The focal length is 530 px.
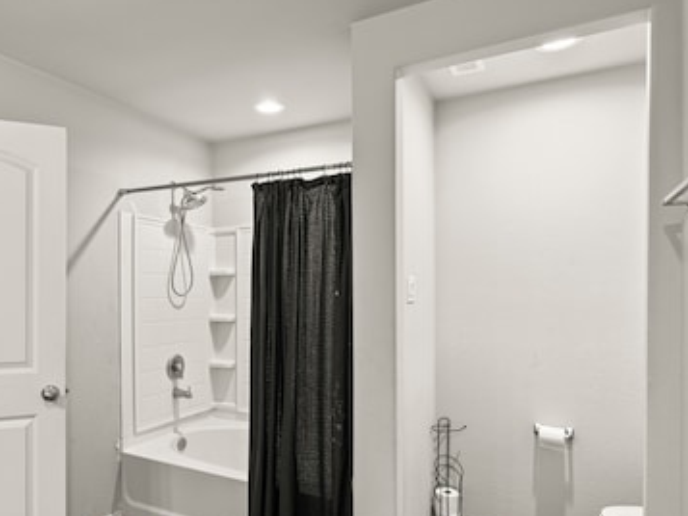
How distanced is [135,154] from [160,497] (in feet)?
6.90

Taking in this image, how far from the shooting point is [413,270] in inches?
110

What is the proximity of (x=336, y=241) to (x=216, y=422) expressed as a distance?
6.21ft

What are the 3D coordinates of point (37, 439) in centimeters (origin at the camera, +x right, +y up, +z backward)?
(-131, -78, -203)

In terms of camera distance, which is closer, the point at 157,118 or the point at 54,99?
the point at 54,99

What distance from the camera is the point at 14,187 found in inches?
80.2

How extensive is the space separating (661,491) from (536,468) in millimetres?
1301

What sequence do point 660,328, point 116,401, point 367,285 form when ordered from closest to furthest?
point 660,328 < point 367,285 < point 116,401

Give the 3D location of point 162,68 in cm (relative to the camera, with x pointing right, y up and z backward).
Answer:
(-95, 99, -265)

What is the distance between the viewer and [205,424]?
11.7 ft

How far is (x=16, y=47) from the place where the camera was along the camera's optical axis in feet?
7.50

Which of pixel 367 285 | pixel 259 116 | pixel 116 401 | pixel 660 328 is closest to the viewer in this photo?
pixel 660 328

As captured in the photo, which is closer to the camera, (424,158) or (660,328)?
(660,328)

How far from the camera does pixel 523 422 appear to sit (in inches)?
125

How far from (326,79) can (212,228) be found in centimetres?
149

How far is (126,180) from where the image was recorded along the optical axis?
10.3 ft

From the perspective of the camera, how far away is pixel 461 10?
222cm

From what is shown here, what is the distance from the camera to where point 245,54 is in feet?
8.47

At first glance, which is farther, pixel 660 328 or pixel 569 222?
pixel 569 222

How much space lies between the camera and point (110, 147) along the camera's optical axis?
3032 millimetres

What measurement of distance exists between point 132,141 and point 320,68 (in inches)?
51.3

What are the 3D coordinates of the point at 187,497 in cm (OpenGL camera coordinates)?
(-86, -133, -277)

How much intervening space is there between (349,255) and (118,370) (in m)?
1.63
